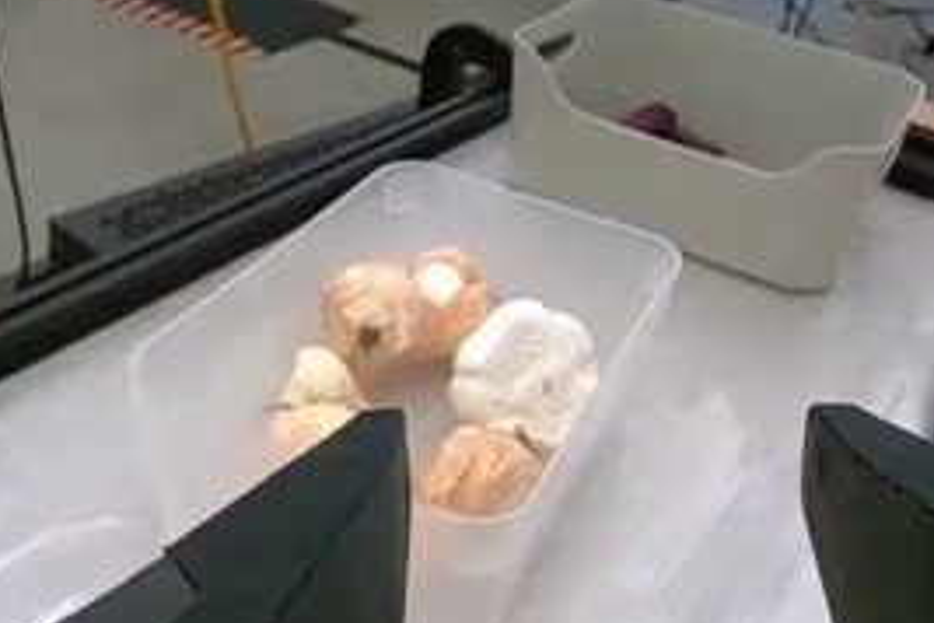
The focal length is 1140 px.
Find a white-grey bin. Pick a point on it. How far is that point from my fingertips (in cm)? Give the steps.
Where the fingertips would meet: at (600, 474), depth ≈ 11.0 cm
White-grey bin: at (802, 106), depth ≈ 63.5 cm
Ahead = object depth - fingertip depth = 63.5 - 11.0 = 52.5 cm
Right of the fingertips ≈ 16.2 cm
Down from the fingertips ≈ -11.4 cm
Straight-line distance = √(ahead² + right² + down²) = √(52.5² + 16.2² + (-11.4)²) = 56.1 cm
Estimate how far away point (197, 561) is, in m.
0.073
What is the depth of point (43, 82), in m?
2.636
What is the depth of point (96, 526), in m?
0.363
